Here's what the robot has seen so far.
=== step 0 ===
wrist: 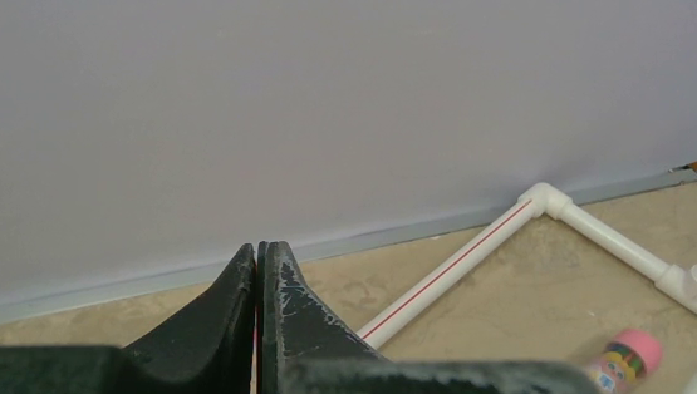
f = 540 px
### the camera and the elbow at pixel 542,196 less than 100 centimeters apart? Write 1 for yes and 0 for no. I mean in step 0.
1

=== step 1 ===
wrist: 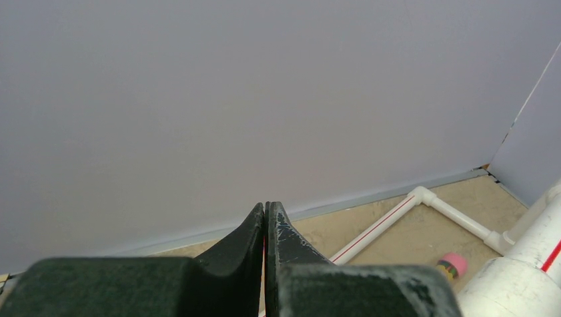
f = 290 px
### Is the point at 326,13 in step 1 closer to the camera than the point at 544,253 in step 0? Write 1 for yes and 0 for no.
1

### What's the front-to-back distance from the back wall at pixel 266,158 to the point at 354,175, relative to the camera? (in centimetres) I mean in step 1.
10.1

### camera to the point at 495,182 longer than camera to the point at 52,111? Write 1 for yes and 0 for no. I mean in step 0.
1

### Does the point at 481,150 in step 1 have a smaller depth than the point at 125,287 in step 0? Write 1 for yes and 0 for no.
0

